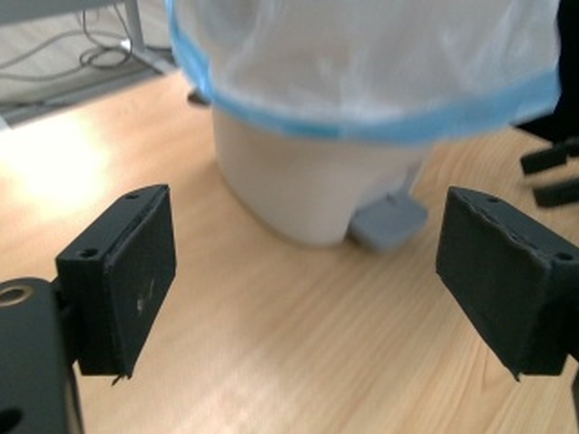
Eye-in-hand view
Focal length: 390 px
[request] What is the distance between the camera and the spot at pixel <268, 170>?
[reply] Around 0.302 metres.
[request] Could you estimate how far the bin at <310, 181> is from the camera?
[reply] Around 0.286 metres.
[request] I want the depth gap: how far behind the spot at pixel <355, 187> is the spot at pixel <558, 226>?
[reply] Around 0.091 metres.
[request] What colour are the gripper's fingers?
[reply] Black
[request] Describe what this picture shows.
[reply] A robot gripper's two dark fingers are open in front of a white pedal bin lined with a translucent, blue-edged bag, standing on a light wood surface.
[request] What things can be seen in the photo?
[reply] Gripper fingers, pedal bin, bin bag, wooden surface, cables
